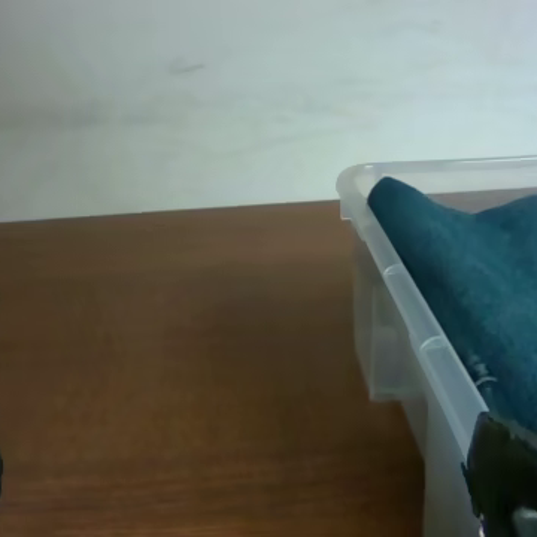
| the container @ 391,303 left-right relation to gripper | right |
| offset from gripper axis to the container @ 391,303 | 67 mm right; 33 mm down |
